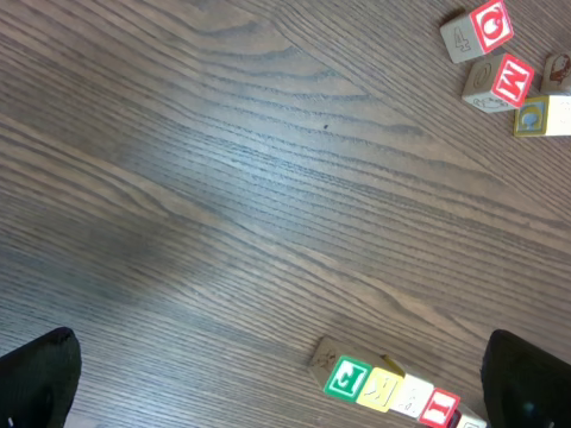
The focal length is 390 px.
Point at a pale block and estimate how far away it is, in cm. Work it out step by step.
Pixel: (497, 83)
Opposite edges: (471, 70), (525, 97)
Apparent size = √((525 - 471)² + (97 - 70)²) = 60 px
True size ≈ 4.3 cm
Distance = focal length × true size / apparent size = 390 × 4.3 / 60 = 27.9 cm
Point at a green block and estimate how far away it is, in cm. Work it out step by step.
Pixel: (352, 370)
Opposite edges: (339, 397), (356, 361)
Apparent size = √((356 - 339)² + (397 - 361)²) = 40 px
True size ≈ 2.9 cm
Distance = focal length × true size / apparent size = 390 × 2.9 / 40 = 28.3 cm
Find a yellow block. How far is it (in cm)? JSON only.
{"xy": [382, 386], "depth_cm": 28.1}
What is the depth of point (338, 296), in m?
0.294
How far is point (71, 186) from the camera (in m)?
0.230
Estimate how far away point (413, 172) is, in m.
0.298
